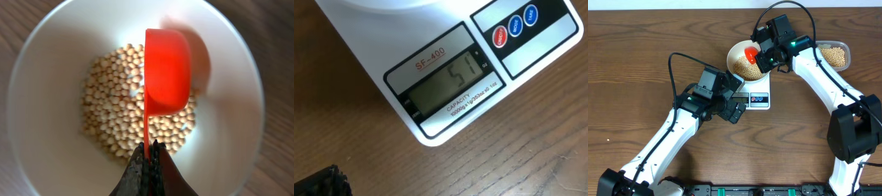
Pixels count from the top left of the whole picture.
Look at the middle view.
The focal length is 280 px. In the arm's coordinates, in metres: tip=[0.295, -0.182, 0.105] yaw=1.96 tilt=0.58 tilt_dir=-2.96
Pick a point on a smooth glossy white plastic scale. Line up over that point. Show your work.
Smooth glossy white plastic scale: at (451, 30)
Where the gripper would land: (456, 151)
Gap right in the image: about -0.007 m
Gap up in the image: about 0.085 m
Image right, in the arm's axes = (cos(yaw), sin(yaw)) = (cos(1.96), sin(1.96)) = (-0.379, 0.925)
Image up, in the arm's axes = (-sin(yaw), cos(yaw)) = (-0.925, -0.379)
Move = gap right * image right + gap up * image up = -0.007 * (-0.379, 0.925) + 0.085 * (-0.925, -0.379) = (-0.076, -0.039) m
Goal = tip + move = (0.295, -0.182) + (-0.076, -0.039) = (0.219, -0.221) m
Length of the move = sqrt((-0.076)^2 + (-0.039)^2) = 0.085 m
Already lined up (within 0.02 m)? 0.085 >= 0.02, so no
